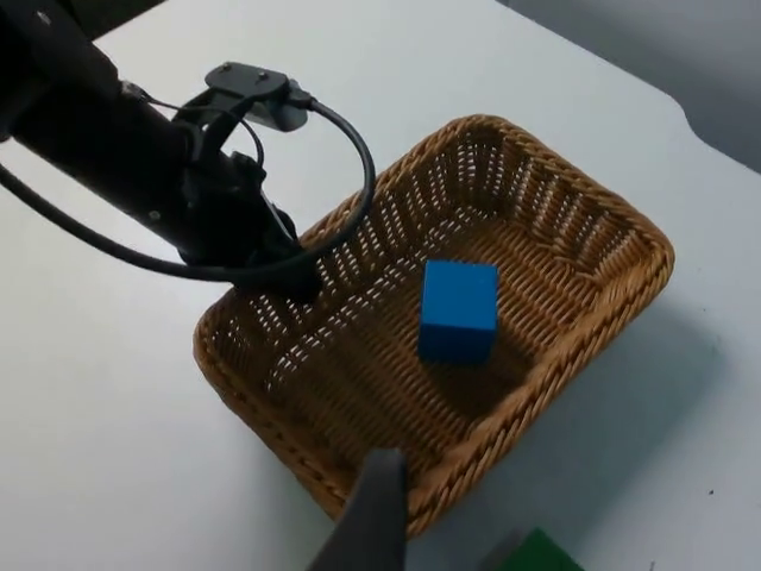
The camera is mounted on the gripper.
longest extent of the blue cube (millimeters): 73
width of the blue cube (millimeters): 50
